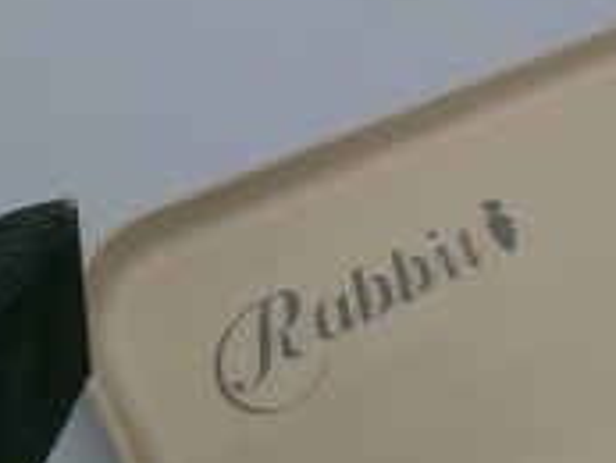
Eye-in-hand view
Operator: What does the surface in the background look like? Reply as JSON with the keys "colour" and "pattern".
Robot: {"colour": "pale blue-grey", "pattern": "plain"}
Operator: The spot at (308, 400) vs the spot at (279, 219): is the first one nearer the camera?
Robot: Yes.
Operator: What distance is the spot at (429, 169) from the camera at, in cm? Round it. Digits only.
Robot: 25
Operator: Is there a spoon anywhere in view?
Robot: No, there is no spoon in view.
Operator: Can you tell me which is farther away, the spot at (55, 457) or the spot at (471, 283)?
Robot: spot at (471, 283)
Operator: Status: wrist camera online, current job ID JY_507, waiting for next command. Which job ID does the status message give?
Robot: The job ID is JY_507.
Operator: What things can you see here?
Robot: There is a beige tray with a printed logo, and a dark object at the left edge that is probably part of the gripper.
Operator: Which of the spot at (44, 165) and the beige tray at pixel (607, 361) is at the greater distance from the camera?
Robot: spot at (44, 165)
